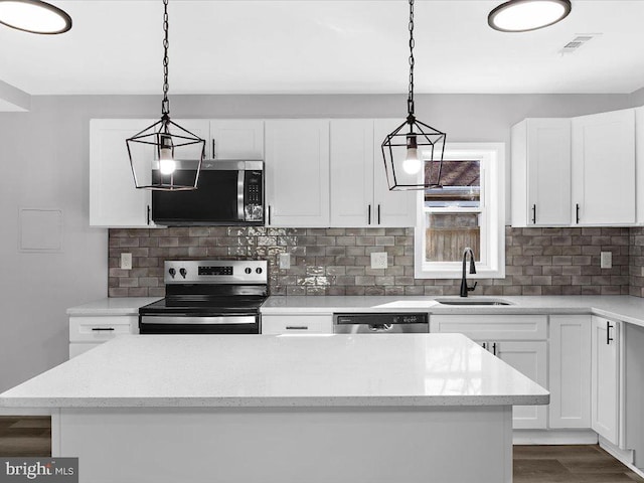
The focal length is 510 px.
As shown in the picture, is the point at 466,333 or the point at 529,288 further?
the point at 529,288

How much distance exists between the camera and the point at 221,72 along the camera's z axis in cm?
334

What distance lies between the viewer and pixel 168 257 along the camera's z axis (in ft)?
12.5

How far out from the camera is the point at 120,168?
3.49 meters

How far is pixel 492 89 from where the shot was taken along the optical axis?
3.69m

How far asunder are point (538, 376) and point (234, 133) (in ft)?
8.38

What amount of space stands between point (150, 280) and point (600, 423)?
10.5 ft

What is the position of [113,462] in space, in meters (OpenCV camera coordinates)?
(-0.62, 0.65, 1.49)

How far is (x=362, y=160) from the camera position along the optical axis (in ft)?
11.5

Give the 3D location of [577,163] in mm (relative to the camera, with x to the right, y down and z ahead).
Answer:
(1737, -531, 3443)

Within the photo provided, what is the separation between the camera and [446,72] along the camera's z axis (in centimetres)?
334

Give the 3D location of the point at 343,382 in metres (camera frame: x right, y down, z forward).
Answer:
(0.07, 0.43, 1.52)

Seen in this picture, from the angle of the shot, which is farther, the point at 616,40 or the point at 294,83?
the point at 294,83

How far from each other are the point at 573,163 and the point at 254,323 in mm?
2404

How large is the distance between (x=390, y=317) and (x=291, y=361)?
1518mm

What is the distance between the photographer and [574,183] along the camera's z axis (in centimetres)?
346

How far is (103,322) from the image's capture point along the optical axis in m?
3.22

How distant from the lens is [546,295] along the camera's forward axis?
3.79m

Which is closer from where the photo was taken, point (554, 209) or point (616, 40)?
point (616, 40)

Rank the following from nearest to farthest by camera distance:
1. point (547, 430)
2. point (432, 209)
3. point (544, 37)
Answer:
point (544, 37) → point (547, 430) → point (432, 209)

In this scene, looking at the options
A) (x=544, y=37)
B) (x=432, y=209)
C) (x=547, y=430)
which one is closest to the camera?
(x=544, y=37)

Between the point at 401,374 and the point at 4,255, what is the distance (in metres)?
3.45

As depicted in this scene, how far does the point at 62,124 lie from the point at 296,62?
1.92 meters
